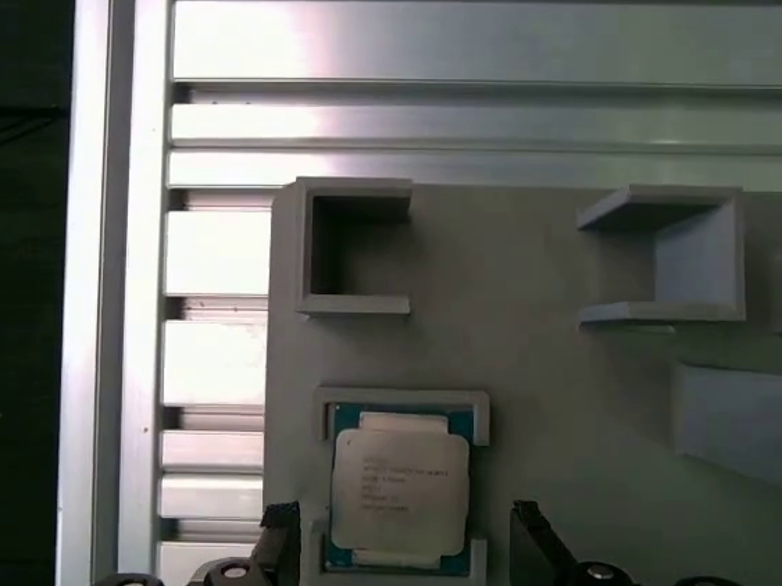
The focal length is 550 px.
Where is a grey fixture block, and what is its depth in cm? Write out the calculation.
Pixel: (689, 225)
Opposite edges: (660, 186), (662, 322)
Apparent size = √((662 - 660)² + (322 - 186)²) = 136 px
True size ≈ 3.9 cm
Distance = focal length · true size / apparent size = 550 · 3.9 / 136 = 15.8 cm
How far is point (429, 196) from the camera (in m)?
0.195
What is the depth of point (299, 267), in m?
0.154
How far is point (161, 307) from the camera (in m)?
0.202
